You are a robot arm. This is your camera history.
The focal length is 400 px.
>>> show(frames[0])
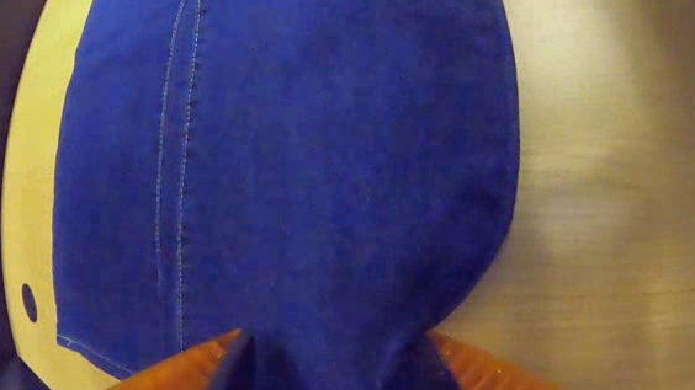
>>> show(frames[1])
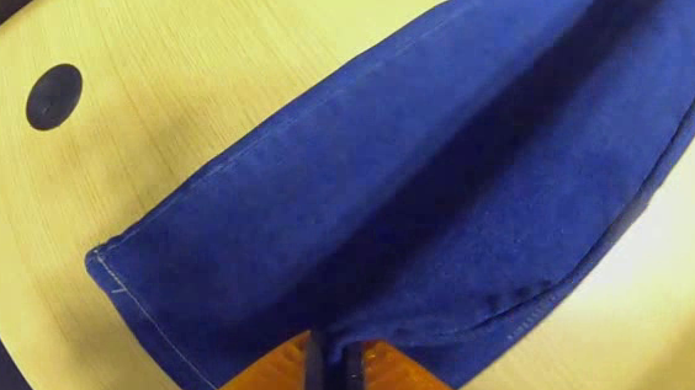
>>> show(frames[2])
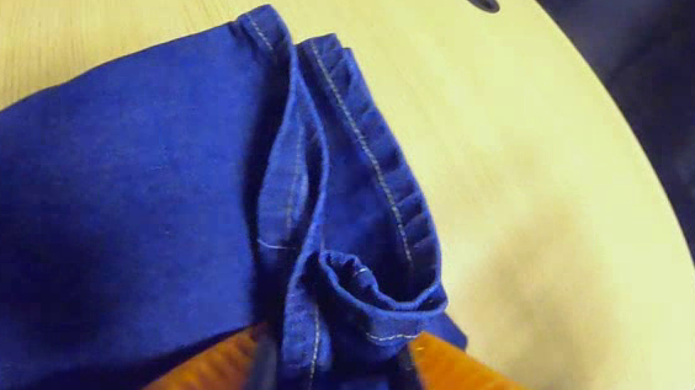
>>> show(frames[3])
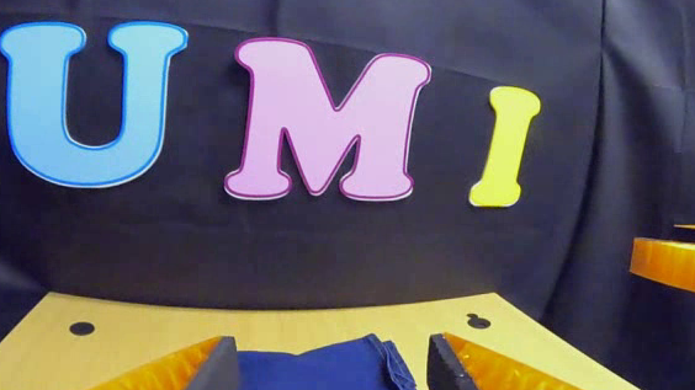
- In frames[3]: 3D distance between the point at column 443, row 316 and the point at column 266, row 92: 68 centimetres.
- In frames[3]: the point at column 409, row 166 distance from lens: 76 centimetres.
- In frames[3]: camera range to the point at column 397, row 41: 66 centimetres.
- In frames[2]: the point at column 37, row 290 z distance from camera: 11 centimetres.
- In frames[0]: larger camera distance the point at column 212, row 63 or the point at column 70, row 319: The point at column 70, row 319.
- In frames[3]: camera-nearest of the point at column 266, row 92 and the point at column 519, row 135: The point at column 266, row 92.
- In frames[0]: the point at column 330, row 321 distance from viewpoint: 15 centimetres.
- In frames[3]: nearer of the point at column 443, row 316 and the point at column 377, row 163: The point at column 377, row 163.
